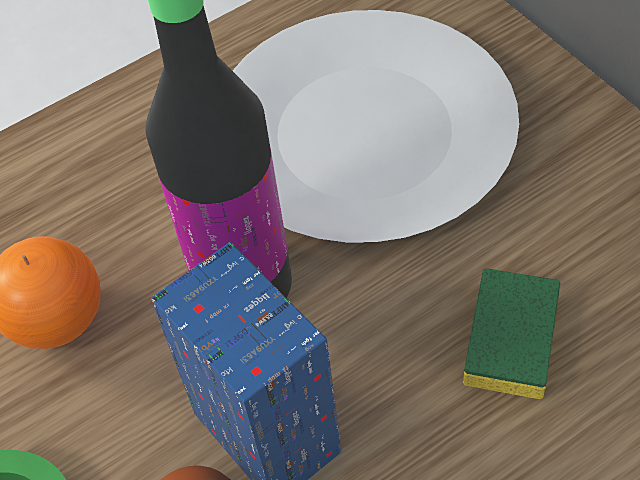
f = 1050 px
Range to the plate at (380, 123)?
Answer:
89.5 cm.
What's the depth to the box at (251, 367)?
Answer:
59.3 cm.
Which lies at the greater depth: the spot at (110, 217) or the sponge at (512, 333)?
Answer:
The spot at (110, 217).
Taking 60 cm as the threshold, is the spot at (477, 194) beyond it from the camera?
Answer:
Yes.
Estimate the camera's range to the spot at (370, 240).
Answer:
80.4 cm.
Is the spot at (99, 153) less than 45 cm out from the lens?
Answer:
No.
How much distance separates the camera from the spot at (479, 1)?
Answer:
97.8 cm.
